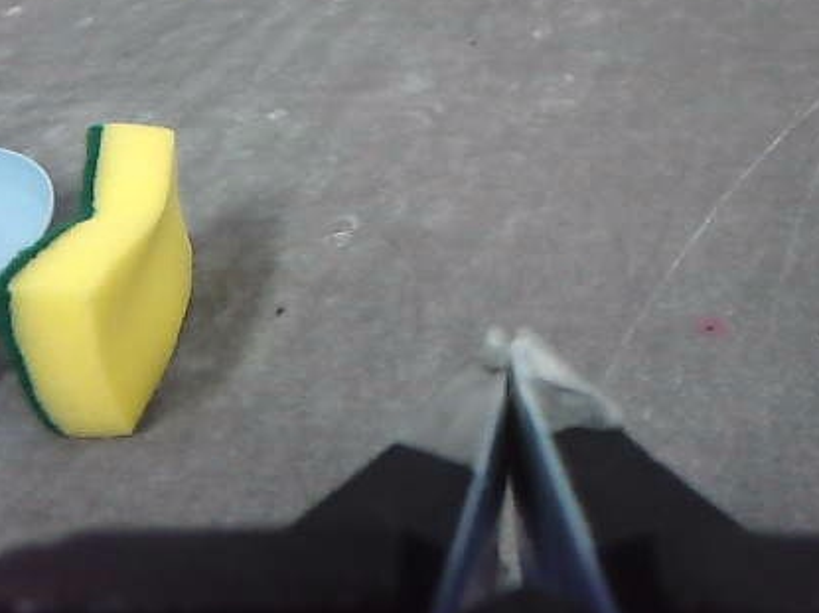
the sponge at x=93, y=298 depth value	262 millimeters
